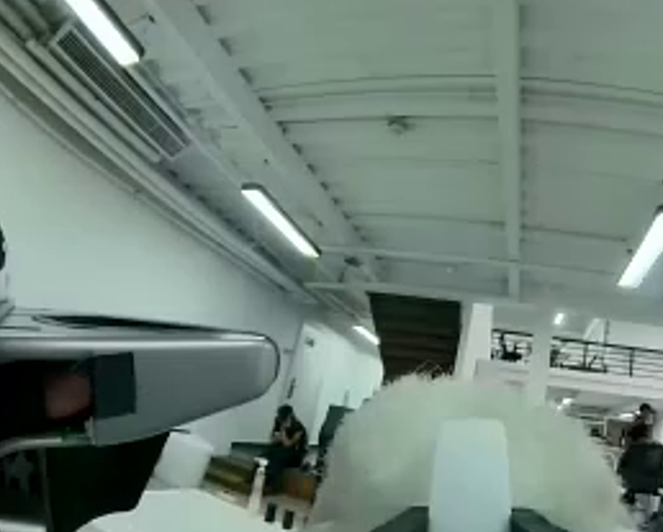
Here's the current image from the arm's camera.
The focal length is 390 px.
Could you check which is nearer to the camera, the surface at [546, 319] or the surface at [250, 6]?
Of the surface at [546, 319] and the surface at [250, 6], the camera is closer to the surface at [250, 6].
Looking at this photo, is the surface at [219, 445] or the surface at [158, 291] farther from where the picture was taken?
When the surface at [219, 445] and the surface at [158, 291] are compared by camera distance, the farther is the surface at [219, 445].
Which has the larger distance to the camera, the surface at [492, 188] or the surface at [528, 14]?
Between the surface at [492, 188] and the surface at [528, 14], the greater distance from the camera belongs to the surface at [492, 188].
Report the point-to-point distance between the surface at [158, 291] and the surface at [219, 445]. (Unit: metres)
A straight line from the surface at [158, 291] to the surface at [219, 445] would be 2.16 m long.
What's the camera depth reading for the surface at [592, 6] in metres?
In this image, the depth of the surface at [592, 6] is roughly 1.29 m.
